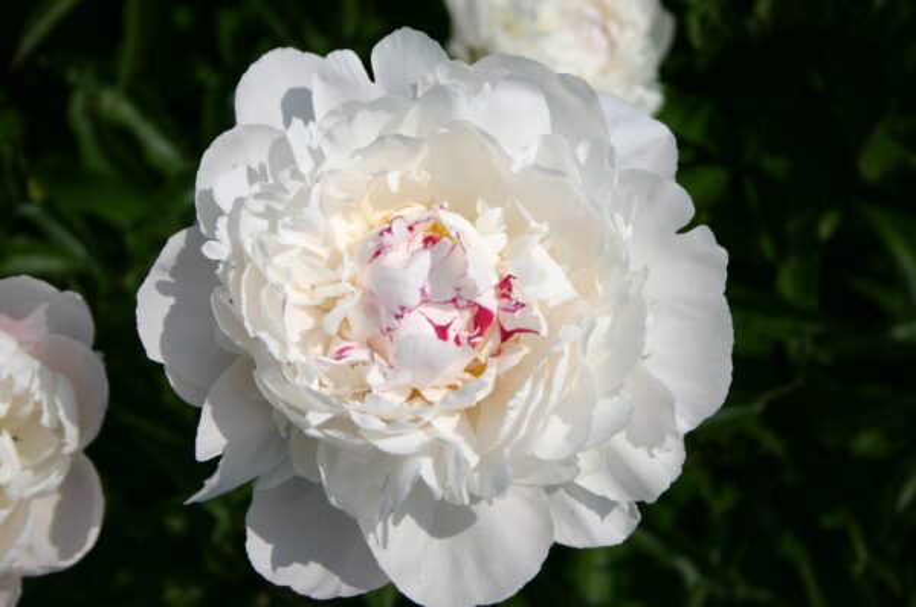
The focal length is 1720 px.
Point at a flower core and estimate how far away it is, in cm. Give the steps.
Position in the image: (426, 308)
Edge pixels: (354, 395), (483, 237)
Span in the image = √((483 - 354)² + (395 - 237)²) = 204 px
Actual span ≈ 5.1 cm
Depth = focal length × actual span / span in the image = 1720 × 5.1 / 204 = 43.0 cm
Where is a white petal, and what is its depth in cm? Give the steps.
Position in the image: (681, 299)
Edge pixels: (654, 177), (706, 415)
Span in the image = √((706 - 654)² + (415 - 177)²) = 244 px
Actual span ≈ 6.3 cm
Depth = focal length × actual span / span in the image = 1720 × 6.3 / 244 = 44.4 cm
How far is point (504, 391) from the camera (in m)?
0.435
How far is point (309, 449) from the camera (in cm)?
43.7
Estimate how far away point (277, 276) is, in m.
0.425
